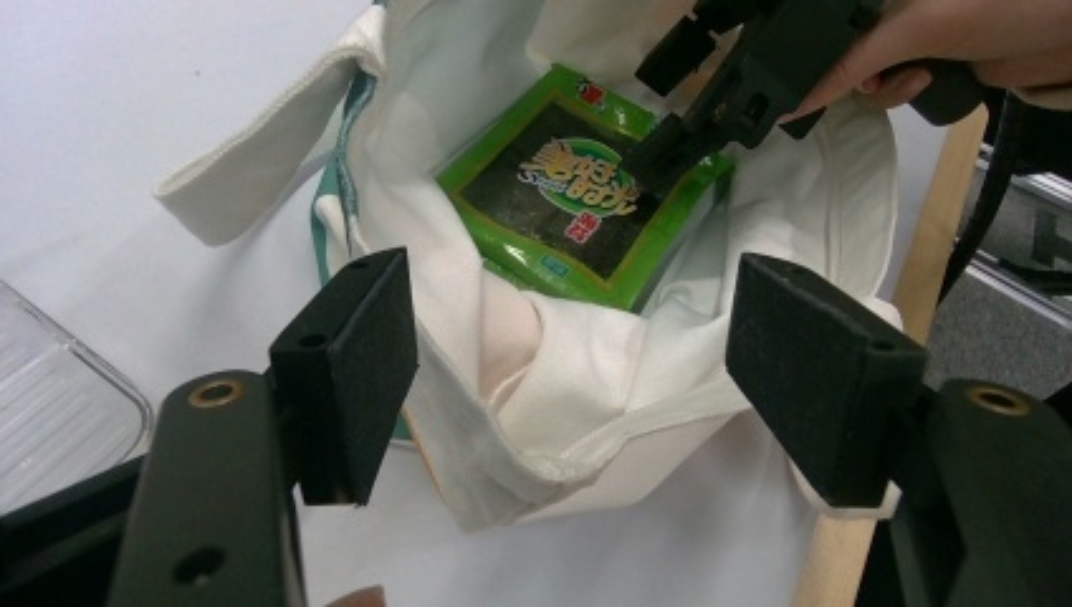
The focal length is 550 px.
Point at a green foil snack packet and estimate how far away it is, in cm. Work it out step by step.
Pixel: (575, 233)
Edge pixels: (481, 136), (670, 253)
Span in the image = √((670 - 481)² + (253 - 136)²) = 222 px
Actual span ≈ 10.8 cm
Depth = focal length × actual span / span in the image = 550 × 10.8 / 222 = 26.8 cm
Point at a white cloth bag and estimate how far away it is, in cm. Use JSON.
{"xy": [570, 395], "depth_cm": 18.9}
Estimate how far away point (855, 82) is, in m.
0.21
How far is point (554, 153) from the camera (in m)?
0.28
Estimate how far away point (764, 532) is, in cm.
22.1
